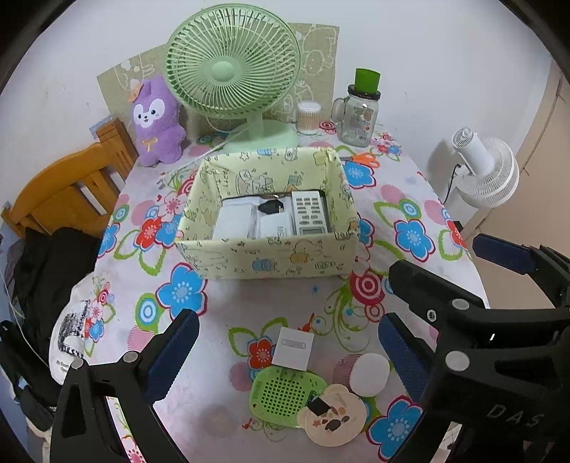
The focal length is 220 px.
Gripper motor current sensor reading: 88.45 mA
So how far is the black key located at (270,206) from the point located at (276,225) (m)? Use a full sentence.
The estimated distance from the point located at (276,225) to the black key located at (270,206) is 0.064 m.
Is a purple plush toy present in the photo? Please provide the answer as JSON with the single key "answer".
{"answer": "yes"}
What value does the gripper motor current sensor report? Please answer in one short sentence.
The gripper motor current sensor reports 88.45 mA.
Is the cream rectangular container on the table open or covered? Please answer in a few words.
Open at the top
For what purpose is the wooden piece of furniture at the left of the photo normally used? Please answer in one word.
Sitting
